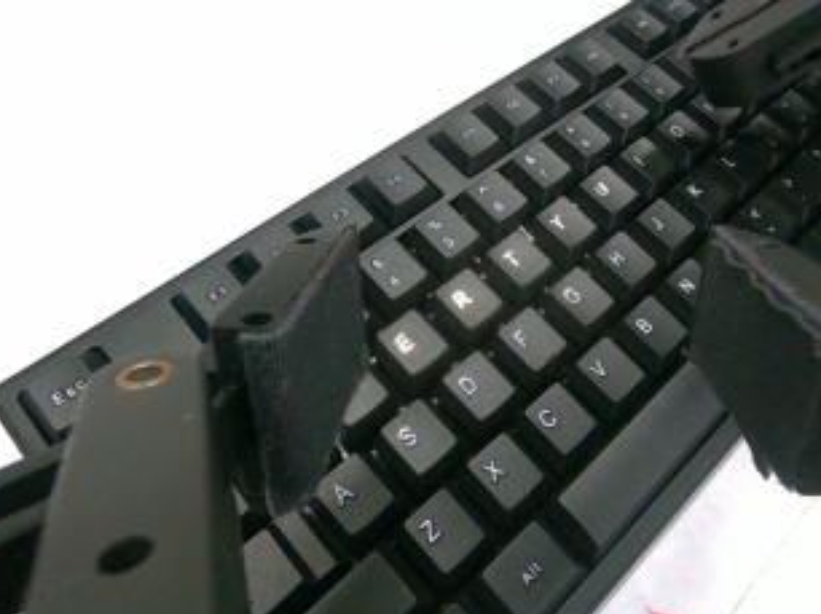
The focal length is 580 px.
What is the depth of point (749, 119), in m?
0.198
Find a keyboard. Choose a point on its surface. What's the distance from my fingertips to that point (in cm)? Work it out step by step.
Where the fingertips would meet: at (517, 296), depth ≈ 10.8 cm
Keyboard: at (540, 435), depth ≈ 13.9 cm
Ahead = object depth − fingertip depth = 13.9 − 10.8 = 3.1 cm
Right of the fingertips ≈ 0.7 cm
Down from the fingertips ≈ 3.2 cm
Straight-line distance = √(ahead² + right² + down²) = √(3.1² + 0.7² + 3.2²) = 4.5 cm
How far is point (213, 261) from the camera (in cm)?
14.8
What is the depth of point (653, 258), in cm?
16.4
